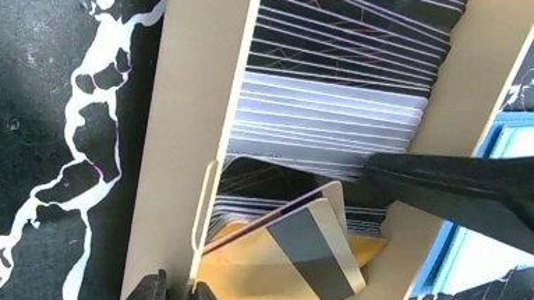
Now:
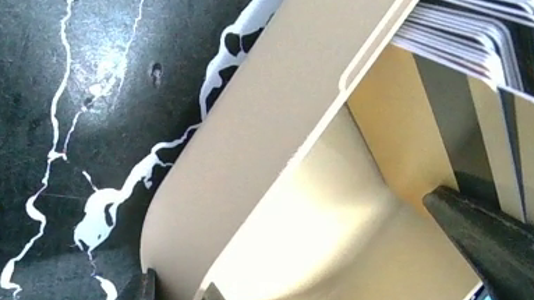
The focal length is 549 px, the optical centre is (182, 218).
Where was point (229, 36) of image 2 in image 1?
[79, 78]
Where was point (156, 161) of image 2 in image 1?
[38, 202]
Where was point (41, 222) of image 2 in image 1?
out of view
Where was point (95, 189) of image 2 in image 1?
out of view
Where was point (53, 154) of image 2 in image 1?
out of view
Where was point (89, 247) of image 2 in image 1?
out of view
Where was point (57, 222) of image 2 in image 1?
out of view
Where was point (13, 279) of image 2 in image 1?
out of view
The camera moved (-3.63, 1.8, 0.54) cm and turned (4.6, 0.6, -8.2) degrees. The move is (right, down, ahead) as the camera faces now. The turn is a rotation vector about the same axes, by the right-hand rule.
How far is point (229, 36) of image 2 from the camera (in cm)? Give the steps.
Same point in image 1: (79, 78)
Lens distortion: small
Corrected for the turn = (79, 78) rotated by (-4.6, -0.6, 8.2) degrees = (93, 110)
Shift in x = 93 - 229 = -136 px
Pixels from centre = 93 - 182 = -89 px
Depth = (focal length * move right - pixels from centre * move ahead) / shift = (549 * (-3.63) - (-89) * 0.54) / (-136) = (-1992.87 - (-48.06)) / (-136) = -1944.81 / (-136) = 14.3 cm
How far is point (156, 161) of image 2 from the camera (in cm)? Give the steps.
Same point in image 1: (38, 202)
Lens distortion: small
Corrected for the turn = (38, 202) rotated by (-4.6, -0.6, 8.2) degrees = (33, 225)
Shift in x = 33 - 156 = -123 px
Pixels from centre = 33 - 182 = -149 px
Depth = (focal length * move right - pixels from centre * move ahead) / shift = (549 * (-3.63) - (-149) * 0.54) / (-123) = (-1992.87 - (-80.46)) / (-123) = -1912.41 / (-123) = 15.5 cm
